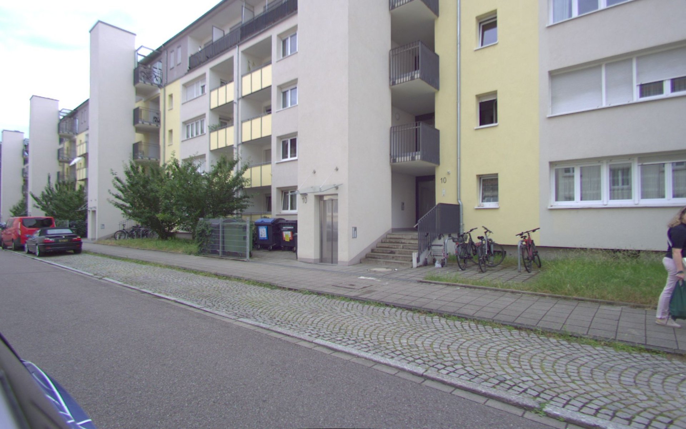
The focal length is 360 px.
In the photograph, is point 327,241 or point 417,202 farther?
point 417,202

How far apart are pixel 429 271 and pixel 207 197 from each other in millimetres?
12267

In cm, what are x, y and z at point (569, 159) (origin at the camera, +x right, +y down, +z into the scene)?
(698, -158, 1071)

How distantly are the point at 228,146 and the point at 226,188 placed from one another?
5.53 meters

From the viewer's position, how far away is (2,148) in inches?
2297

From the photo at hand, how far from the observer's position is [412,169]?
1417 centimetres

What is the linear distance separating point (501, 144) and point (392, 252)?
511 cm

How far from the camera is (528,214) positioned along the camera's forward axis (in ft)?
37.4

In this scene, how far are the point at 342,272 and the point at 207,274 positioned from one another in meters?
3.96

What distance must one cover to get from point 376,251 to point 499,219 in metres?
4.28

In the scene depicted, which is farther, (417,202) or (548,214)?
(417,202)

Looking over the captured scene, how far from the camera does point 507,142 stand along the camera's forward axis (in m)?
11.9

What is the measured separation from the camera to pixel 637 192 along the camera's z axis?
32.5 ft

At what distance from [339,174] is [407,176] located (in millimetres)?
5647

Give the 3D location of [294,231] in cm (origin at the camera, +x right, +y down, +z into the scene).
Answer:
(-184, 76, 1507)

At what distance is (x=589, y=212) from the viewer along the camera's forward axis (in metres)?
10.4

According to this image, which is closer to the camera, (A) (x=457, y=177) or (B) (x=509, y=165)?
(B) (x=509, y=165)

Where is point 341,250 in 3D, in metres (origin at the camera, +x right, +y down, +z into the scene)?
(0.13, 1.13, 11.17)

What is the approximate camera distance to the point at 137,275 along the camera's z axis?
10964 millimetres

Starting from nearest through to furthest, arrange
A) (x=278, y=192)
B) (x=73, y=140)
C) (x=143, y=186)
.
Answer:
(x=278, y=192)
(x=143, y=186)
(x=73, y=140)

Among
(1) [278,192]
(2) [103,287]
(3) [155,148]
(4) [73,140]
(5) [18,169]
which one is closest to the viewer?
(2) [103,287]

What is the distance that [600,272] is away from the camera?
23.9 feet

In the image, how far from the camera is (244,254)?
13.3 m
